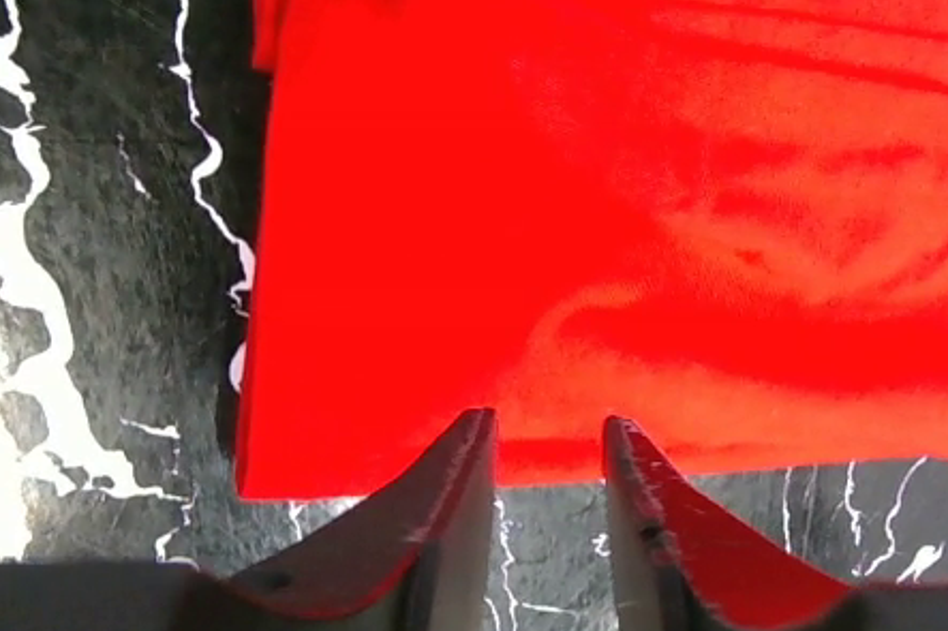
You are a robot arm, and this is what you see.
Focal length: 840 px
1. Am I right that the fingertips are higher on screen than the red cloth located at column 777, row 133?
no
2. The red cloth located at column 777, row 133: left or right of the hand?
right
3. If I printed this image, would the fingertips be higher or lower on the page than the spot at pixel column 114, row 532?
higher
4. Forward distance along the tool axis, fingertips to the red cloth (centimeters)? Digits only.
8.4
